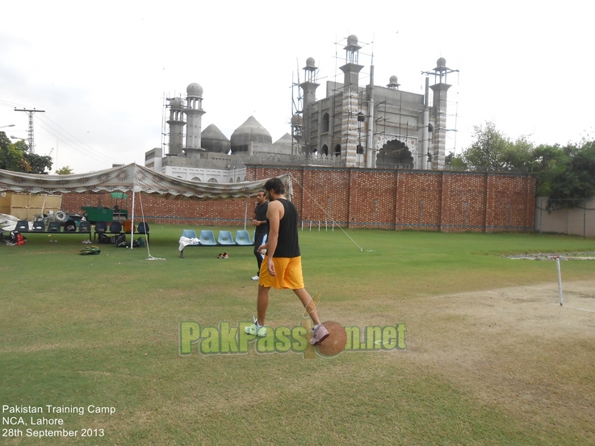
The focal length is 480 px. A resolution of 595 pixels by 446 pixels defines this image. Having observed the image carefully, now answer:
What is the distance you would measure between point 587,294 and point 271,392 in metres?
6.97

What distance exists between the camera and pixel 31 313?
6199 millimetres

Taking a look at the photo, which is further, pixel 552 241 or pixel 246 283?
pixel 552 241

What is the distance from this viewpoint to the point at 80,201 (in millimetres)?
30047

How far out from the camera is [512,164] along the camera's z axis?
42625mm

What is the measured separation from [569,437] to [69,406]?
350 centimetres

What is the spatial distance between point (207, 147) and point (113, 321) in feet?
153

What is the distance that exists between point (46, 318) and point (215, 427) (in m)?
3.79

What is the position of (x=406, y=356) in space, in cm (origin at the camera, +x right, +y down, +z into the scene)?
(109, 133, 476)

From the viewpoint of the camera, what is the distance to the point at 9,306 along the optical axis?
21.6 feet

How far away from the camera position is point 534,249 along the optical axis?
61.0 feet

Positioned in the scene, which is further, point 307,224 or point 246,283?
point 307,224

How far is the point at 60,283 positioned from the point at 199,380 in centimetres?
557

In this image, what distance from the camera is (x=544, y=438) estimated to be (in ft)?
10.4

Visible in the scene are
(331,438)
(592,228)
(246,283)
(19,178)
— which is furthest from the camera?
(592,228)

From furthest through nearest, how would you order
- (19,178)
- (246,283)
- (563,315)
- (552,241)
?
(552,241) → (19,178) → (246,283) → (563,315)

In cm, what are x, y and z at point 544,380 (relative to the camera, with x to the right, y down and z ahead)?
(216, 138, 416)

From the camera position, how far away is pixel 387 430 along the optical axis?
3219 mm

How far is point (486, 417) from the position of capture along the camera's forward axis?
11.3ft

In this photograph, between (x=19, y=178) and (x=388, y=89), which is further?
(x=388, y=89)

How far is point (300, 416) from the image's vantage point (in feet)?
11.1

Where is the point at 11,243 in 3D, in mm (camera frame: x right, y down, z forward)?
(-9164, 647, 15250)

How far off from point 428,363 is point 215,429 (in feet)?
7.41
